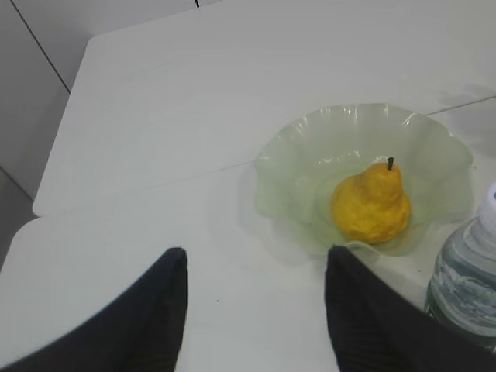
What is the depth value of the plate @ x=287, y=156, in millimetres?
Looks like 456 millimetres.
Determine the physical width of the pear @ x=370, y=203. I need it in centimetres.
I'd estimate 7.1 centimetres.
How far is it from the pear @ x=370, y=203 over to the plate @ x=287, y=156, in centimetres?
Roughly 13.6 centimetres in a straight line.
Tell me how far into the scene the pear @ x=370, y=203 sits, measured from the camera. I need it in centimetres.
Looks like 34.7 centimetres.
